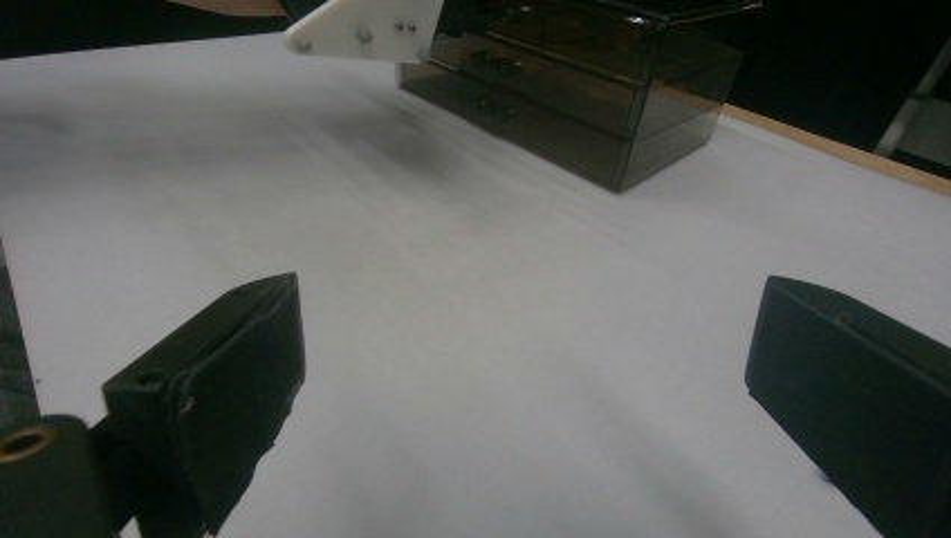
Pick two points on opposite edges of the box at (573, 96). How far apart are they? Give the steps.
Physical span ~ 23.7 cm
Edge pixels: (418, 96), (725, 96)
Span in the image = 725 - 418 = 307 px
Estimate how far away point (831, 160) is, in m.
0.368
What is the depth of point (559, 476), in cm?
16.5
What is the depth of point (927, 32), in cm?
120.6
